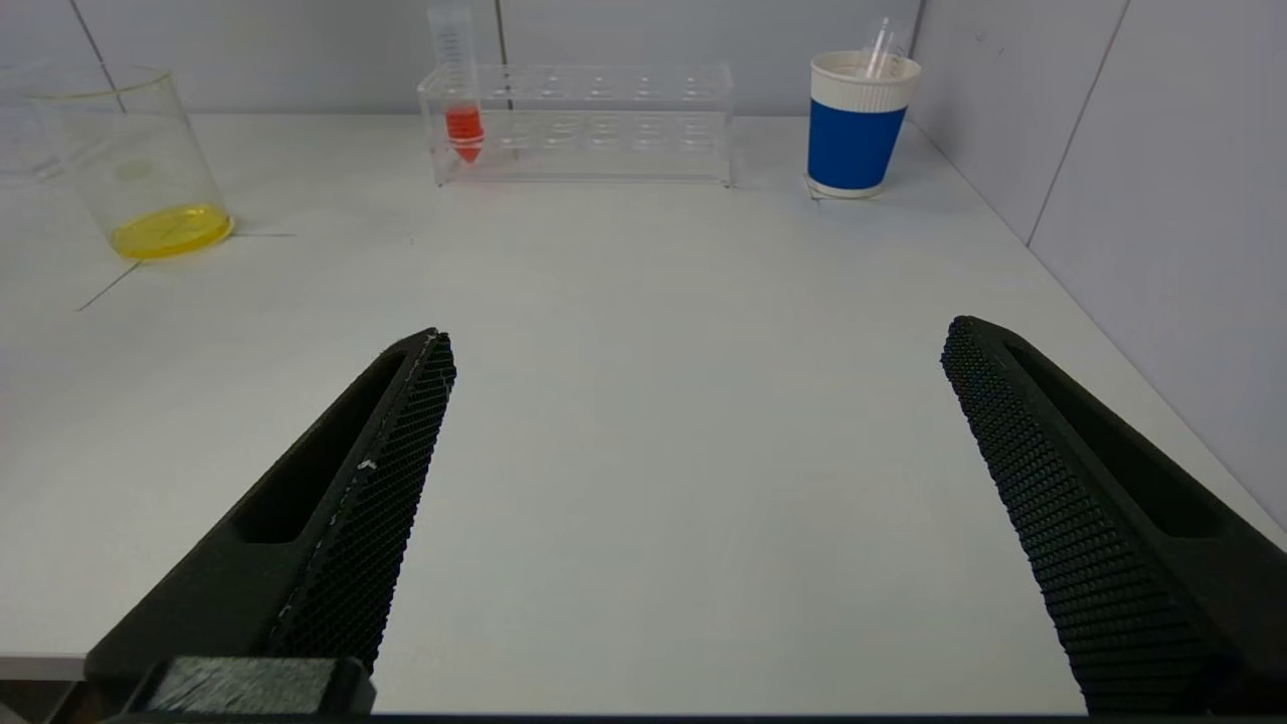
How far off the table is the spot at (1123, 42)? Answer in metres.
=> 0.131 meters
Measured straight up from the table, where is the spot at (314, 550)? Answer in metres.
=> 0.150 meters
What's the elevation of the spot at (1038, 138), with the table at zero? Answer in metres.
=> 0.062 meters
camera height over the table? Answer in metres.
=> 0.216 meters
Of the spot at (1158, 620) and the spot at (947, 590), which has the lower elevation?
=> The spot at (947, 590)
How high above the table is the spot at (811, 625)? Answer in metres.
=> 0.000 meters
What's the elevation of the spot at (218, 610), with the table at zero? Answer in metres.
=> 0.152 meters
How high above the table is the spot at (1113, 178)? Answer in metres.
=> 0.070 meters
